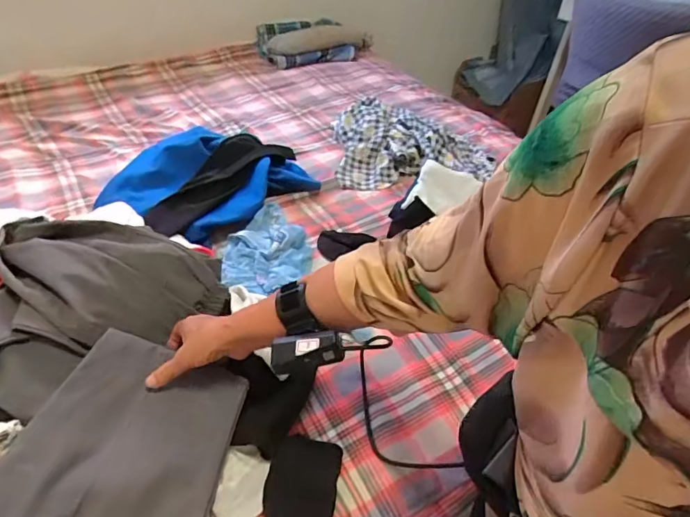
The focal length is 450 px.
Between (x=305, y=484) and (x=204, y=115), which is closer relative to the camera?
(x=305, y=484)

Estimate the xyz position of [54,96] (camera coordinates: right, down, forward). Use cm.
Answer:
(-79.0, -44.0, 123.7)

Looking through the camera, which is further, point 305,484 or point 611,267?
point 305,484

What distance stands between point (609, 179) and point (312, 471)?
0.435 m

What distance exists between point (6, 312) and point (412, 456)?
1.705ft

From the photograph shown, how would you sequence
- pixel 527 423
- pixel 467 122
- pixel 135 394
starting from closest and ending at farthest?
pixel 527 423, pixel 135 394, pixel 467 122

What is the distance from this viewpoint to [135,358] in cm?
53.5

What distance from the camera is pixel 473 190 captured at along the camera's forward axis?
87.3 cm

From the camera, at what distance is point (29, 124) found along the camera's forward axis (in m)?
1.121

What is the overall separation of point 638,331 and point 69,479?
0.488 metres

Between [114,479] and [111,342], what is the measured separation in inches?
6.03

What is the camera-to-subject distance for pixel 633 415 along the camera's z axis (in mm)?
215

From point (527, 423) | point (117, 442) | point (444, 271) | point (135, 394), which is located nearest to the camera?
point (527, 423)

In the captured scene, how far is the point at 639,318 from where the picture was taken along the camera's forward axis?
0.208m

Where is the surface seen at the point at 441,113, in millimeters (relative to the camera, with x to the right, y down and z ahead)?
(267, -403, 1263)

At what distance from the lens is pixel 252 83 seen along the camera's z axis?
53.51 inches

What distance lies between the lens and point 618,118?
202mm

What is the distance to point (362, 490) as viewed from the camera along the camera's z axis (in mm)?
526

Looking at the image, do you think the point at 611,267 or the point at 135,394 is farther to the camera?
the point at 135,394

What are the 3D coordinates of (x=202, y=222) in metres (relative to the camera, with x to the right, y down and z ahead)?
(-0.244, -0.061, 0.777)

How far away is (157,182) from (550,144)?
810 millimetres

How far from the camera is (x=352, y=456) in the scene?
1.812ft

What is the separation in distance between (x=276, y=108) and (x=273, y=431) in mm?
918
